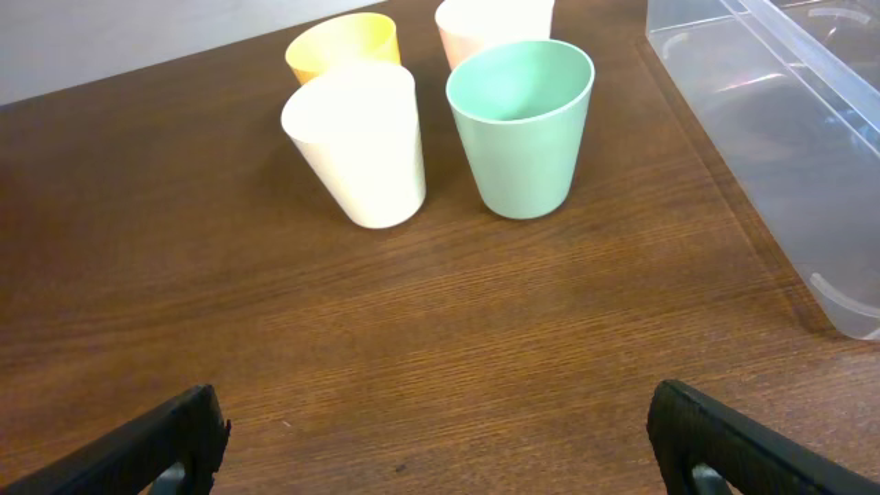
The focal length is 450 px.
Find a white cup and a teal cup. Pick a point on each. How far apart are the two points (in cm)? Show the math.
White cup: at (349, 116), depth ≈ 28.1 cm
Teal cup: at (520, 87), depth ≈ 27.1 cm
Gap across the image ≈ 10.7 cm
Depth gap = 28.1 - 27.1 = 1.0 cm
Distance = sqrt(gap across the image^2 + depth gap^2) = sqrt(10.7^2 + 1.0^2) = 10.7 cm
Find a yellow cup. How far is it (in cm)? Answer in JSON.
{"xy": [355, 36], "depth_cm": 32.7}
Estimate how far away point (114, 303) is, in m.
0.306
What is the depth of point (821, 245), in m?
0.202
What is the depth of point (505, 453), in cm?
20.0
